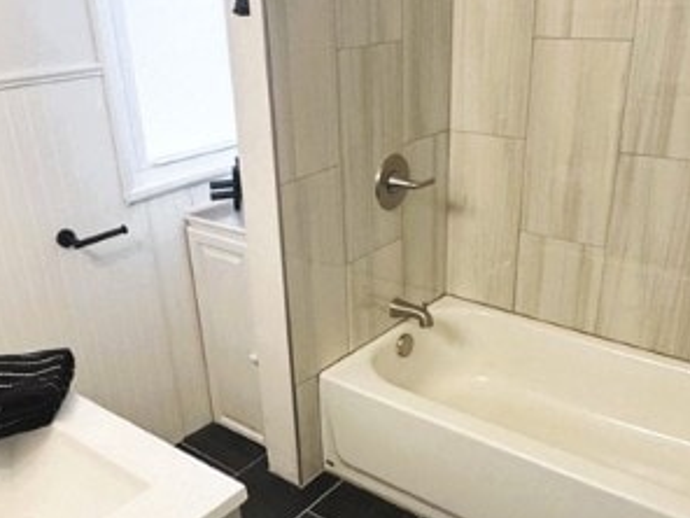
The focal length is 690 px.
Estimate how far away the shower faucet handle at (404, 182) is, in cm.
225.3
